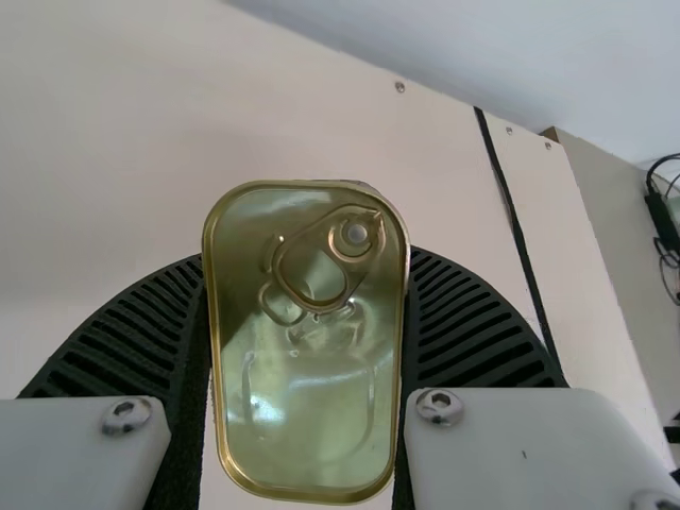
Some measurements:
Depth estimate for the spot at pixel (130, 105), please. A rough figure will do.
11 inches

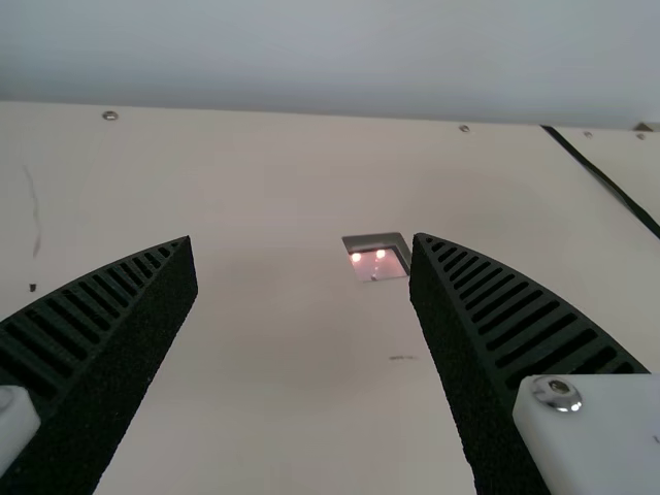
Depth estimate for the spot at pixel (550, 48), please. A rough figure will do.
23 inches

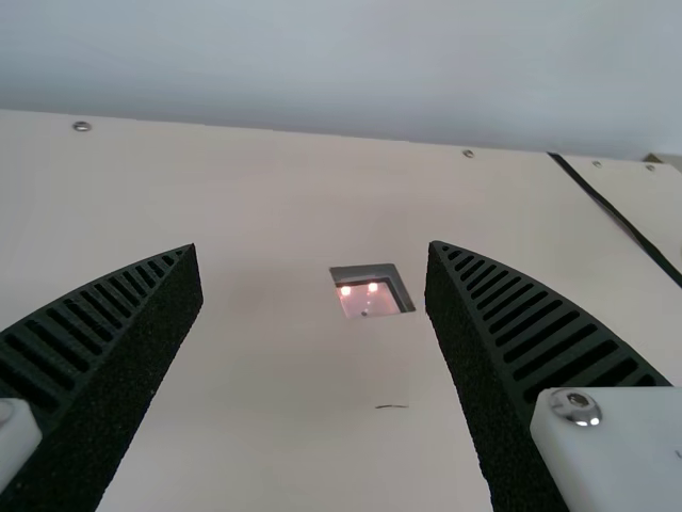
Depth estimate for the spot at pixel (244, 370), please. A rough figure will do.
10 inches

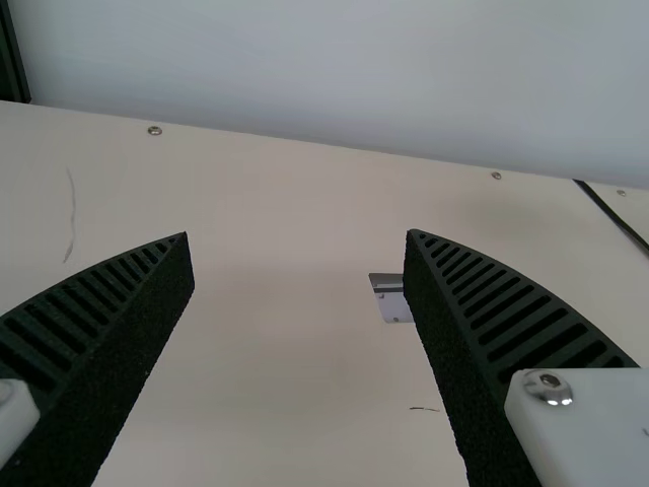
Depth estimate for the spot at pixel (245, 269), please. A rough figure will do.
13 inches

